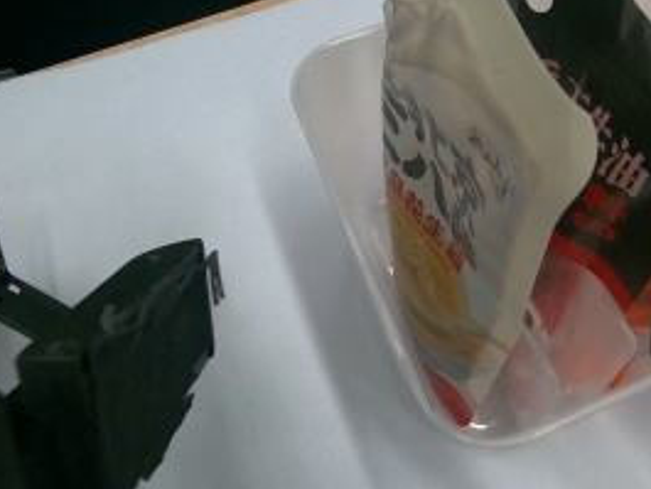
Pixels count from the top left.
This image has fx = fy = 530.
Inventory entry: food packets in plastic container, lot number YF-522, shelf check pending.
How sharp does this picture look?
Somewhat soft and blurry
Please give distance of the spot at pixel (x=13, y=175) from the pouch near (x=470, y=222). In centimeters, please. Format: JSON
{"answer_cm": 29.0}
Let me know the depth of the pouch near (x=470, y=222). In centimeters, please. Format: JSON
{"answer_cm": 11.3}
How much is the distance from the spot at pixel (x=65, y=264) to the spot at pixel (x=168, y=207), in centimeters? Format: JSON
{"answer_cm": 5.6}
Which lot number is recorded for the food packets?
The recorded lot number is YF-522.
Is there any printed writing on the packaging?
Yes, there are printed characters on the packaging.
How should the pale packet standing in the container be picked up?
Grip it gently by its upper edge and lift it straight up so the packaging isn't crushed or torn.
